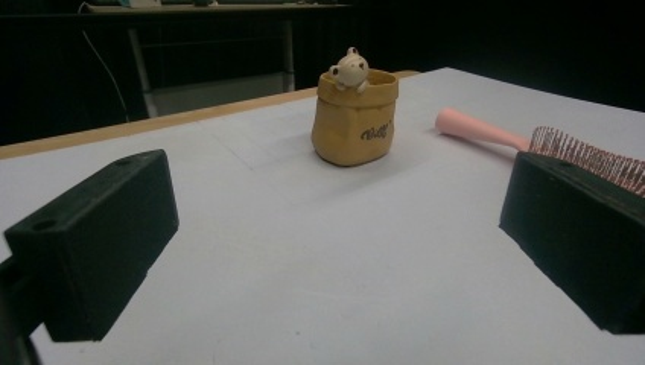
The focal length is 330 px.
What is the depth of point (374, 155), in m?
0.328
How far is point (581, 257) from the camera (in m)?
0.065
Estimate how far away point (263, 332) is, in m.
0.170
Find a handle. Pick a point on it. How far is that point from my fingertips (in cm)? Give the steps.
Where the fingertips would meet: at (337, 168), depth ≈ 10.8 cm
Handle: at (458, 125), depth ≈ 37.2 cm
Ahead = object depth - fingertip depth = 37.2 - 10.8 = 26.4 cm
Right of the fingertips ≈ 14.8 cm
Down from the fingertips ≈ -6.1 cm
Straight-line distance = √(ahead² + right² + down²) = √(26.4² + 14.8² + (-6.1)²) = 30.9 cm
